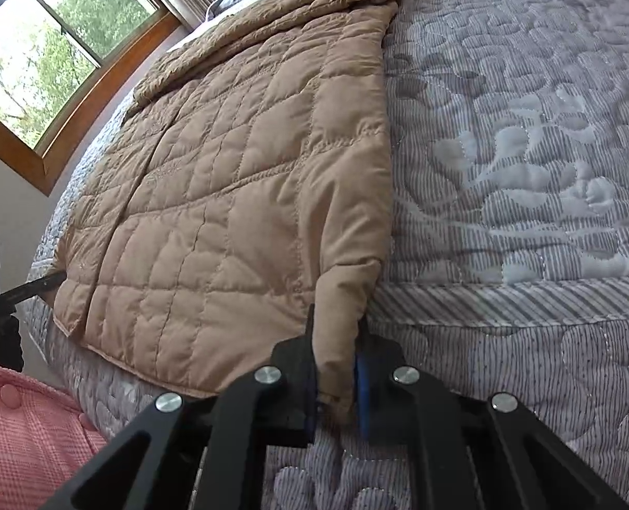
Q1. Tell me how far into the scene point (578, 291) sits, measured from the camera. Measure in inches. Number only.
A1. 3.3

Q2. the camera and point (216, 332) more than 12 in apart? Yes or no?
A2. no

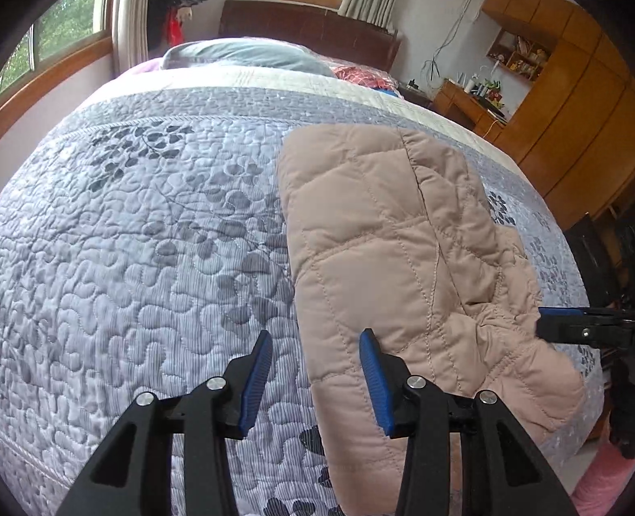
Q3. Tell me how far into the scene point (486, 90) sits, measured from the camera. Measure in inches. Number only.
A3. 78.3

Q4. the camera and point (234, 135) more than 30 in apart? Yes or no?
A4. no

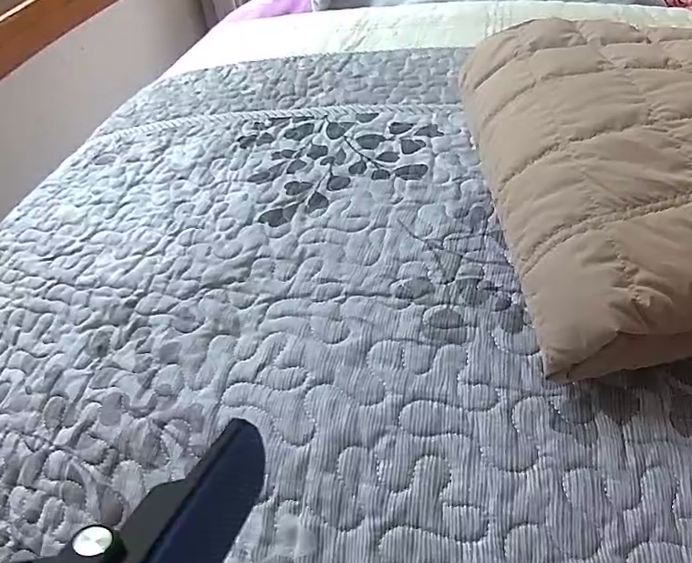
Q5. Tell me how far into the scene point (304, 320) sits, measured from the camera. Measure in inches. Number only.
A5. 13.0

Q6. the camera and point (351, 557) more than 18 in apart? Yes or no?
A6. no

